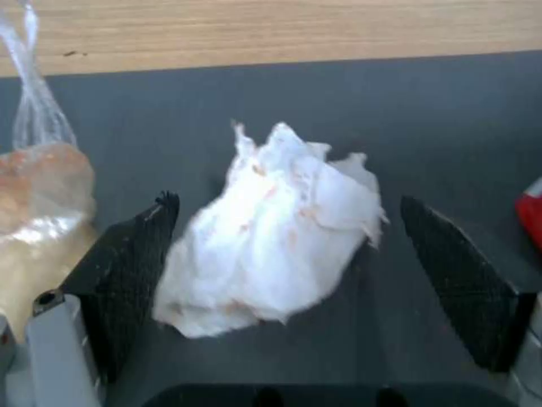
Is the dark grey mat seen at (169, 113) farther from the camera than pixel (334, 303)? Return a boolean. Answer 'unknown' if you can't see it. True
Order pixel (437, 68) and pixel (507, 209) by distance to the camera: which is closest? pixel (507, 209)
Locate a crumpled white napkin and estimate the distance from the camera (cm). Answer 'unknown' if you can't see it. (271, 231), 11.3 centimeters
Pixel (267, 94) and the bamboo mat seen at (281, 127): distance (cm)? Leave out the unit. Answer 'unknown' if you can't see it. unknown
